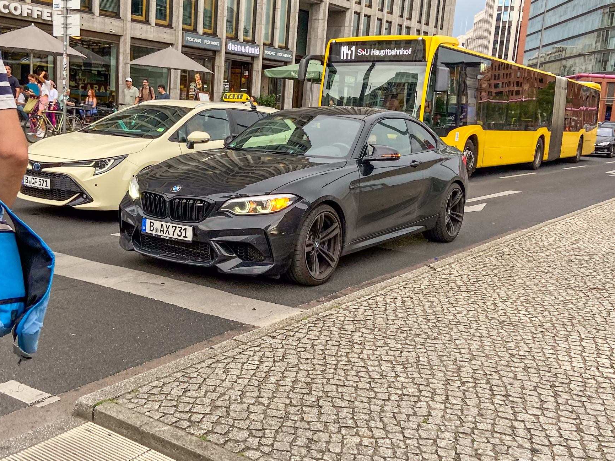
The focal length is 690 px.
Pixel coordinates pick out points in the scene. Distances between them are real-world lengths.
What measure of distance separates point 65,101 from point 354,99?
7.79 meters

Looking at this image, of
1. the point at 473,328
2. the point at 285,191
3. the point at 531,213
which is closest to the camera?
the point at 473,328

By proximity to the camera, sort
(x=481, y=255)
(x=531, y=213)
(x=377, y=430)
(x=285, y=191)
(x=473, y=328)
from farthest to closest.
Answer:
(x=531, y=213), (x=481, y=255), (x=285, y=191), (x=473, y=328), (x=377, y=430)

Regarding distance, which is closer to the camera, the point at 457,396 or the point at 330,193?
the point at 457,396

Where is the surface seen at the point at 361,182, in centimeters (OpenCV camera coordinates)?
(50, -45, 658)

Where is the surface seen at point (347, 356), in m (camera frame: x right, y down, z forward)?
(0.23, 0.74, 4.11)

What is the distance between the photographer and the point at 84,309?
5012 mm

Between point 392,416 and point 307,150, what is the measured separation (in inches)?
149

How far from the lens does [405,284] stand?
5.92 metres

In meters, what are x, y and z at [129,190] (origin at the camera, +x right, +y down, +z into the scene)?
(-1.70, -0.38, 6.51)

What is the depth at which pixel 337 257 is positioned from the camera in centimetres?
640

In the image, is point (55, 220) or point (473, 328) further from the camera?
point (55, 220)

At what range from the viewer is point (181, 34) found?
30.8 meters

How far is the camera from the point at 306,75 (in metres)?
15.4

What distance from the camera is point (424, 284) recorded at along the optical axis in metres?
5.96

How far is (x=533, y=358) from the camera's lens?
4.31 metres

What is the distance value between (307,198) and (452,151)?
3.28 m

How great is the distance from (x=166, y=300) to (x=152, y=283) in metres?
0.51

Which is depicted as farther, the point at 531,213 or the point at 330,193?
the point at 531,213

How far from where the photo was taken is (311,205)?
19.3 ft

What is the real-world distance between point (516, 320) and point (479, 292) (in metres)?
0.73

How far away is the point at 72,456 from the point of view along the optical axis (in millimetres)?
2946

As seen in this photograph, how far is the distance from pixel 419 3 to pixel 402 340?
50.4m
